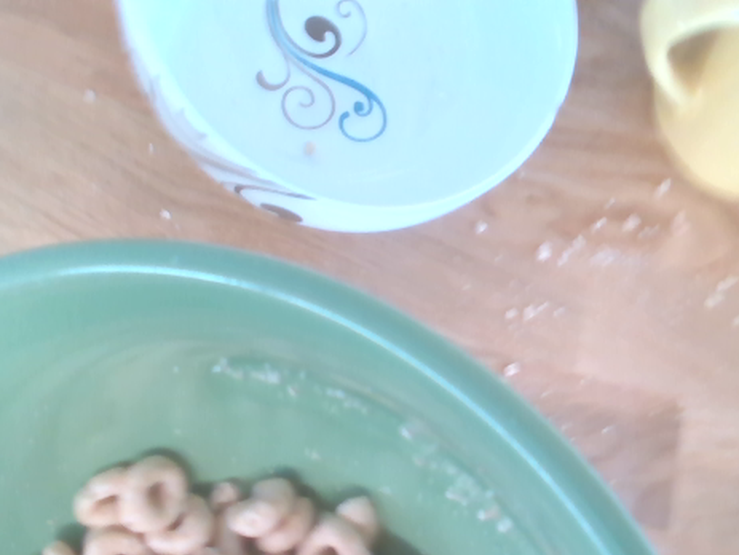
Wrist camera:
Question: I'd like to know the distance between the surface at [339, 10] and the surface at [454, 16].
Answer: 4.1 centimeters.

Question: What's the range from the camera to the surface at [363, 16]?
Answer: 35.2 centimeters.

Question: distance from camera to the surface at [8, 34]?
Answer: 32.7 centimeters.

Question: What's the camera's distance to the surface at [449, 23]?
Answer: 34.4 centimeters.

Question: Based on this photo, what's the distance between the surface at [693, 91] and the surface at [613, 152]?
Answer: 4.4 centimeters.

